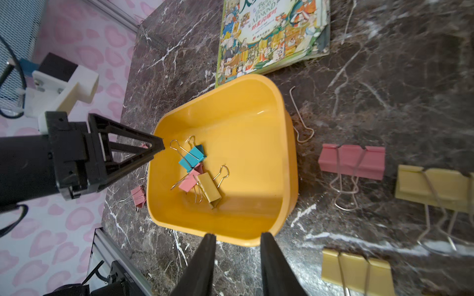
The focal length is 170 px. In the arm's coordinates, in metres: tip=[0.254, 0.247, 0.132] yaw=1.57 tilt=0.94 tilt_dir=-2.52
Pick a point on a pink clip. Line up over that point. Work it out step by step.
Pink clip: at (371, 168)
Going straight down, the gripper lands at: (277, 228)
Offset right in the image ≈ 0.068 m
Offset up in the image ≈ 0.046 m
Image right, in the arm's axes = (cos(yaw), sin(yaw)) = (cos(1.57), sin(1.57)) = (0.001, 1.000)
Image up, in the arm's axes = (-sin(yaw), cos(yaw)) = (-1.000, 0.001)
Move = offset right · image right + offset up · image up = 0.068 · (0.001, 1.000) + 0.046 · (-1.000, 0.001) = (-0.046, 0.068) m
New position = tip + move = (0.254, 0.247) + (-0.046, 0.068) = (0.208, 0.315) m
Distance to move = √((-0.046)² + 0.068²) = 0.082 m
Lined up already (within 0.02 m)? 0.082 ≥ 0.02, so no
